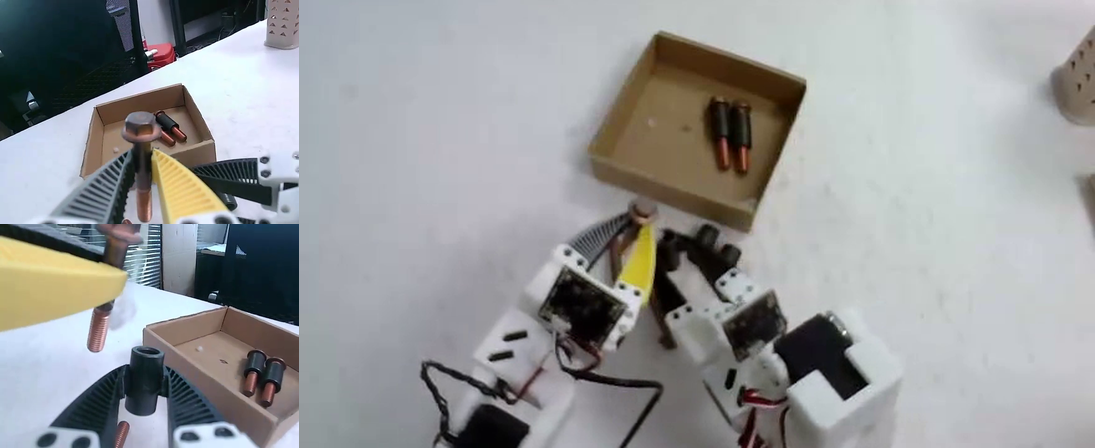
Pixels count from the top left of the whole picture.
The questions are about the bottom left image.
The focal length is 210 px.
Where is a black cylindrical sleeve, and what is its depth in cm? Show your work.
Position in the image: (146, 384)
Opposite edges: (141, 415), (148, 347)
Apparent size = sqrt((148 - 141)^2 + (415 - 347)^2) = 68 px
True size: about 4.0 cm
Depth = focal length * true size / apparent size = 210 * 4.0 / 68 = 12.4 cm
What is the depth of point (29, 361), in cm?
26.0
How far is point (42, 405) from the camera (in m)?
0.202
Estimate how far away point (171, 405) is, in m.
0.091
